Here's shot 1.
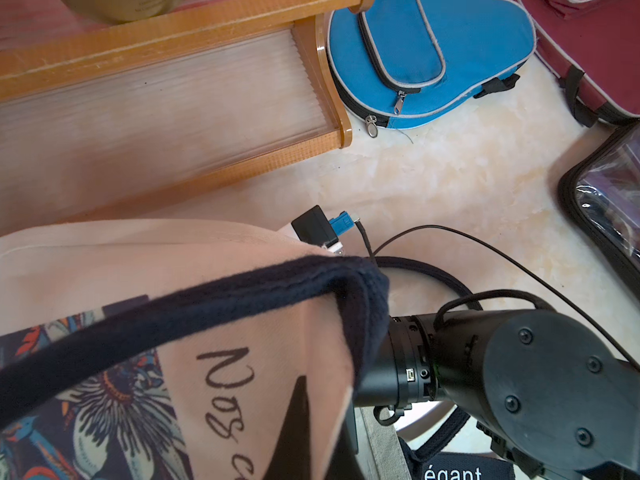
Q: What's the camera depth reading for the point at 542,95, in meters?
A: Approximately 0.396m.
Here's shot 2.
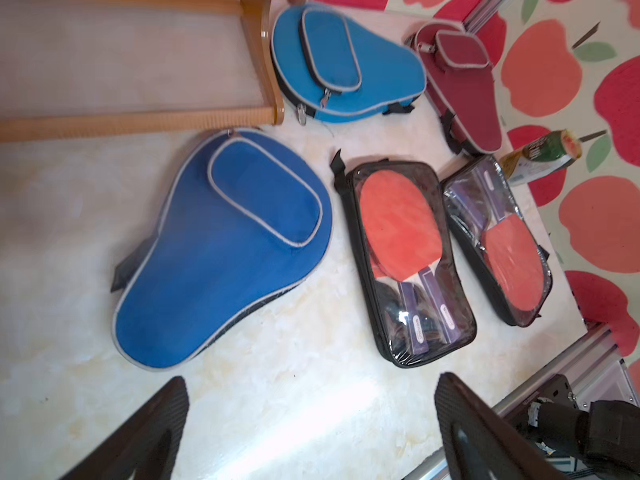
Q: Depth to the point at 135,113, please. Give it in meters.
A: Approximately 0.291m.
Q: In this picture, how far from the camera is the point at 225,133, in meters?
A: Approximately 0.329m.
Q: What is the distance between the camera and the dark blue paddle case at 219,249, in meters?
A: Approximately 0.285m.
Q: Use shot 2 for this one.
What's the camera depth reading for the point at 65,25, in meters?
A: Approximately 0.303m.
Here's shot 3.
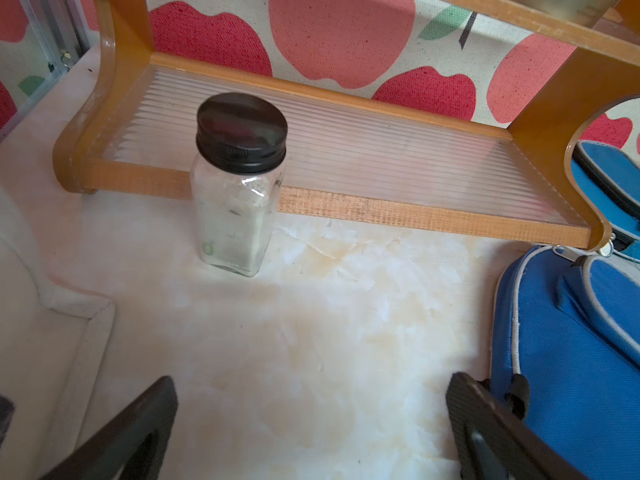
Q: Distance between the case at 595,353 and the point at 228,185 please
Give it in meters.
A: Approximately 0.254m.
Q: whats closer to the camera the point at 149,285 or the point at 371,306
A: The point at 149,285.
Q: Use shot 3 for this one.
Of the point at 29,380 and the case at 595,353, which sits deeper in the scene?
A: The case at 595,353.
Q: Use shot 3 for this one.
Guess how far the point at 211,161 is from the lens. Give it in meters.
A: Approximately 0.119m.
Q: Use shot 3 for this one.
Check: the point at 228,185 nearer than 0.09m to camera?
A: No.
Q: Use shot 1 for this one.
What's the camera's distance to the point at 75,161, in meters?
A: Approximately 0.293m.
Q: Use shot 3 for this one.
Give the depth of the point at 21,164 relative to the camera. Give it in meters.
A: Approximately 0.193m.
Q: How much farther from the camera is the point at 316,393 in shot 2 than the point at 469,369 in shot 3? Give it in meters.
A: 0.131m.
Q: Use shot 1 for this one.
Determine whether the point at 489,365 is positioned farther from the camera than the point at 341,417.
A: Yes.
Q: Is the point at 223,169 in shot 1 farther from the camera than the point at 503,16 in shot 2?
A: No.
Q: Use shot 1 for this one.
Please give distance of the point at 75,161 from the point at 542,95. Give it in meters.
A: Approximately 0.618m.
